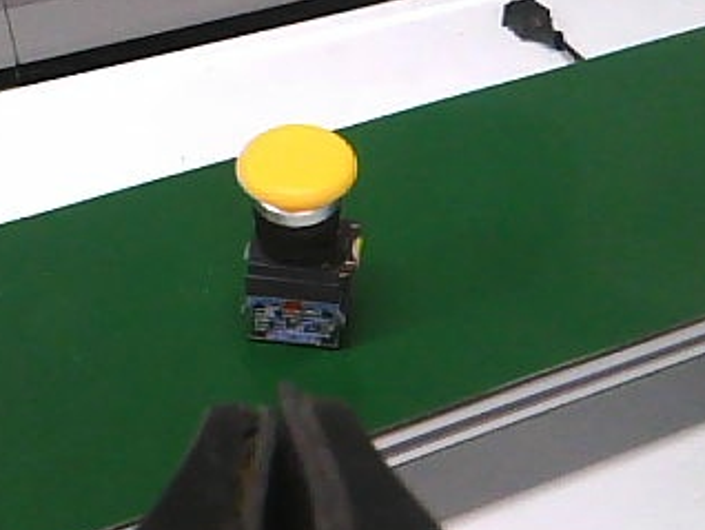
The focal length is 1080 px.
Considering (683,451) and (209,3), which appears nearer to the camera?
(683,451)

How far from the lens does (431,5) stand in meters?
0.660

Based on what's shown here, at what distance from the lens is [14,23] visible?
0.573m

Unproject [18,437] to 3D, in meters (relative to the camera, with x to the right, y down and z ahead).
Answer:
(-0.110, 0.057, 0.355)

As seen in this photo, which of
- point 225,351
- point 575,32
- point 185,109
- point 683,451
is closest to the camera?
point 225,351

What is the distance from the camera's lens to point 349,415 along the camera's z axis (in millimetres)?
114

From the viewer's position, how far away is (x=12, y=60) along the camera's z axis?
0.591m

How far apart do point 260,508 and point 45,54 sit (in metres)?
0.544

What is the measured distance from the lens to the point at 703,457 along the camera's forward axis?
440 millimetres

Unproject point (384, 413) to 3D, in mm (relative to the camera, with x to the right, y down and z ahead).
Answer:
(10, 49, 365)

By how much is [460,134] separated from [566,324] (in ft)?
0.359

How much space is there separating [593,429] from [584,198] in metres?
0.090

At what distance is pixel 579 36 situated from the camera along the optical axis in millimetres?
638

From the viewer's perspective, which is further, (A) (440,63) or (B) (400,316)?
(A) (440,63)

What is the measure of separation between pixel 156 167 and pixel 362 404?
23.4cm

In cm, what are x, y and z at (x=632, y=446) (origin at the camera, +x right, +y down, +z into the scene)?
(10.9, 7.1, 44.0)

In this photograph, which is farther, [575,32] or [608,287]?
[575,32]

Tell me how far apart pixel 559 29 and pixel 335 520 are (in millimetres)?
584

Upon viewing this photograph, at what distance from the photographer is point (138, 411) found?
36.4 centimetres

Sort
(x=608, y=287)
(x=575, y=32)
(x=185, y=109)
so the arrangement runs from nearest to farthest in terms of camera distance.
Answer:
(x=608, y=287)
(x=185, y=109)
(x=575, y=32)

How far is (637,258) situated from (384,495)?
0.338m

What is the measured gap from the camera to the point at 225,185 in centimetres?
44.2

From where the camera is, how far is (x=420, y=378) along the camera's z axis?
37.6 cm
